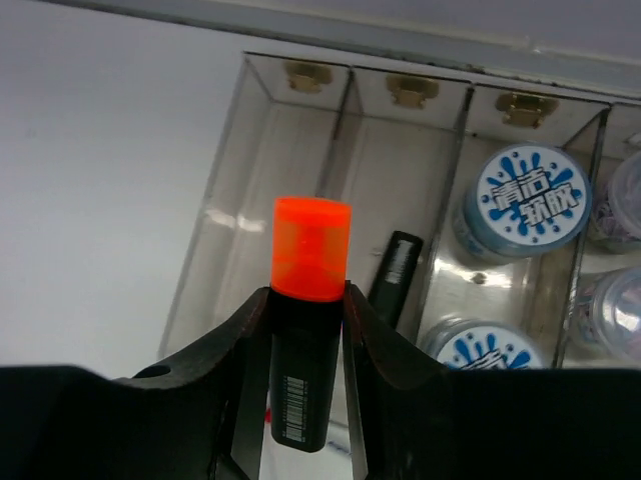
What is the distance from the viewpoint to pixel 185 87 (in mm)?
361

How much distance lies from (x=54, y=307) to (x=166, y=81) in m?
0.23

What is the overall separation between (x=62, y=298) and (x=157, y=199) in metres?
0.12

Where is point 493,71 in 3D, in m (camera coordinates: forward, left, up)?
(0.327, -0.142, 0.143)

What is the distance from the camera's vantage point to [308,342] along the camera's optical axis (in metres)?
0.13

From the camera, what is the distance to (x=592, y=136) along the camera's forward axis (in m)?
0.24

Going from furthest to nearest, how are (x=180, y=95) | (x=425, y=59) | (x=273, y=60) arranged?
(x=180, y=95) > (x=425, y=59) > (x=273, y=60)

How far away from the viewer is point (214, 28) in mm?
374

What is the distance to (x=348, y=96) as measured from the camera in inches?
10.66

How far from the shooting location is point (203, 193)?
34.0 cm

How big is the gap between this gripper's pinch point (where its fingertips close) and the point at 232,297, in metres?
0.18

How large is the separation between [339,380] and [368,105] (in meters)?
0.21

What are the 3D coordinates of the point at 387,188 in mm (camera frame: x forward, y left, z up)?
(311, -51, 43)

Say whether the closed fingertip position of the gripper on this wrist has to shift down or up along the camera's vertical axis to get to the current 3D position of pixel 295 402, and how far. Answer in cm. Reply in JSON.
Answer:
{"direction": "down", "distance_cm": 4.0}

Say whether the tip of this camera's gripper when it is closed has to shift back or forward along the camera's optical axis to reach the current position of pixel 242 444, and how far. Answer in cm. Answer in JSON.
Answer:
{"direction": "back", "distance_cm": 6.7}

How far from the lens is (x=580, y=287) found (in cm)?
25.3

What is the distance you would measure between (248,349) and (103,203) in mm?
328

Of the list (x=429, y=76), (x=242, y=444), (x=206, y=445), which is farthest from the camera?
(x=429, y=76)

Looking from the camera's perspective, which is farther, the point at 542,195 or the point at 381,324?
the point at 542,195

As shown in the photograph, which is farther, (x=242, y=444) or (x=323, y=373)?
(x=323, y=373)

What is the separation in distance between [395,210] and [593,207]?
0.13 metres

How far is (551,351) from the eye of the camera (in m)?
0.23

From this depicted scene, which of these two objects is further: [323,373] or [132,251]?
[132,251]

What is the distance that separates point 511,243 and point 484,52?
0.20 meters

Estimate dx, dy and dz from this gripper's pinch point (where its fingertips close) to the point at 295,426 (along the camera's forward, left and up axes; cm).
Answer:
(0.1, 0.5, -5.1)

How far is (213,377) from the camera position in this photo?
0.224ft

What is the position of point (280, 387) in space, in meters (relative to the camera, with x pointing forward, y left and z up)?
(0.144, 0.015, -0.053)
